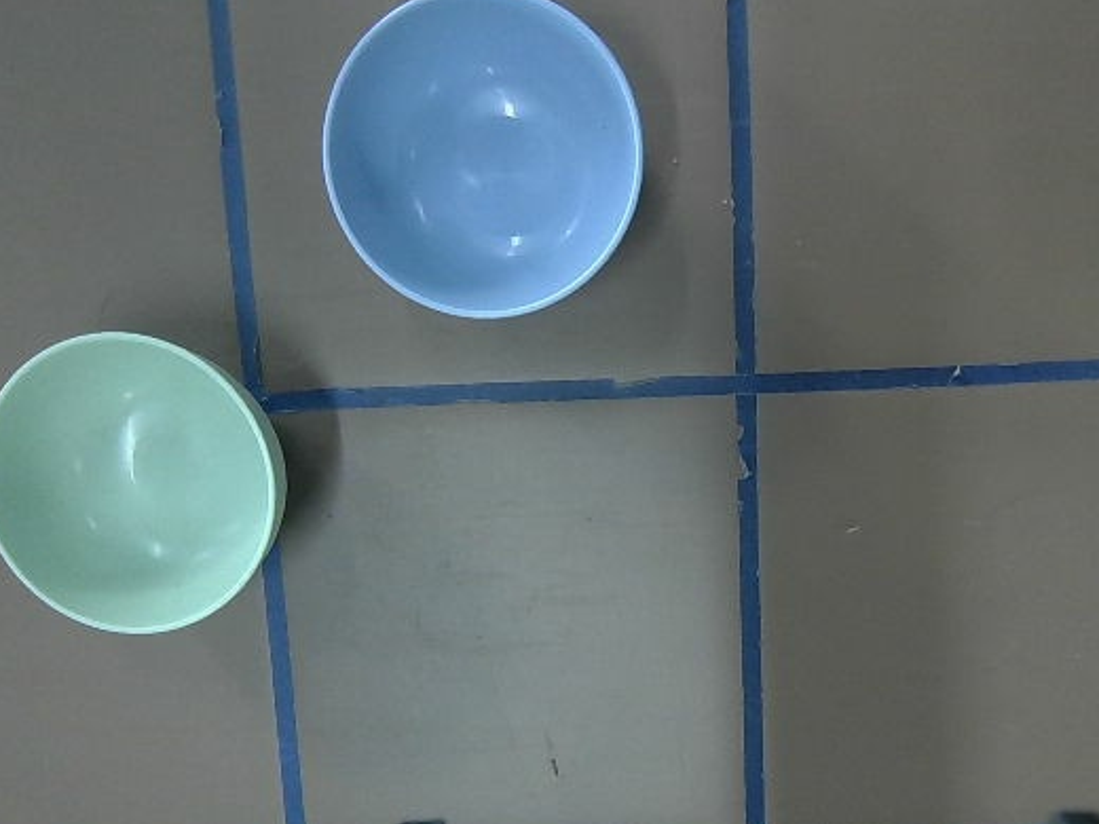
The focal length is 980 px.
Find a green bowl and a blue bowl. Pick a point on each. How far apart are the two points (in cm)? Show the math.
Green bowl: at (127, 480), depth ≈ 47.8 cm
Blue bowl: at (485, 148), depth ≈ 45.3 cm
Gap in the image plane ≈ 23.6 cm
Depth gap = 47.8 - 45.3 = 2.5 cm
Total distance = √(gap in the image plane² + depth gap²) = √(23.6² + 2.5²) = 23.7 cm
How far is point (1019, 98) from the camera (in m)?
0.452
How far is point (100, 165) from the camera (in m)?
0.469
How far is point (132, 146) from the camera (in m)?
0.467
